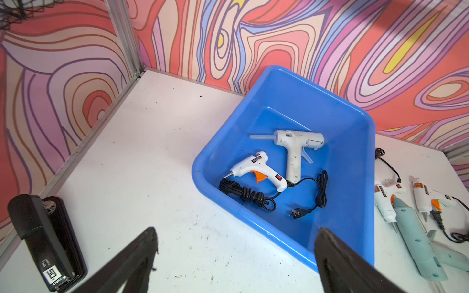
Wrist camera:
- Estimate how far from the lens the small white glue gun seen at (253,164) is.
A) 19.6 centimeters
B) 39.7 centimeters
C) 80.7 centimeters
- B
- By how much, and which way, is the small white glue gun seen at (253,164) off to the side of the gripper?
A) right 4.3 centimeters
B) left 4.3 centimeters
- A
- How far sideways must you move the gripper to be aligned with the handle seen at (293,153)?
A) left 15.6 centimeters
B) right 15.6 centimeters
- B
- Would the hand remain short of the handle seen at (293,153) following a 19 centimeters forward move along its axis?
A) No
B) Yes
- B
